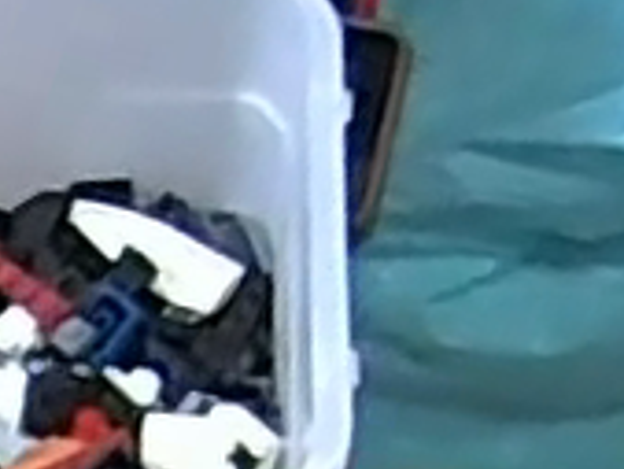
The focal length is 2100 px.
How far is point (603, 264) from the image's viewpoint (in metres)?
0.705

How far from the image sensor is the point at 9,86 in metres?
0.487

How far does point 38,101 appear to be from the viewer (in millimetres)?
491

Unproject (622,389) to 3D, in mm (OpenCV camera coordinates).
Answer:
(109, 55, 747)

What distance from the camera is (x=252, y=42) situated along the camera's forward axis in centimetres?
47.6

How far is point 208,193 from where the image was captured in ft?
1.683

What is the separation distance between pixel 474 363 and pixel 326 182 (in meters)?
0.296

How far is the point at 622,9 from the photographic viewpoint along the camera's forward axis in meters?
0.669

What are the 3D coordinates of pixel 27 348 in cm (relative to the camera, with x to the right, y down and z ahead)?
(-6.3, 2.5, 46.5)

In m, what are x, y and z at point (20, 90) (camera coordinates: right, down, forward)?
(-0.068, -0.034, 0.488)

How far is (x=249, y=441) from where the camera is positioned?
0.447 metres

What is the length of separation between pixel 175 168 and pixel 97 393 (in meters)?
0.072

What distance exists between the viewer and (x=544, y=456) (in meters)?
0.776

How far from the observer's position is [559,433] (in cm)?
76.7
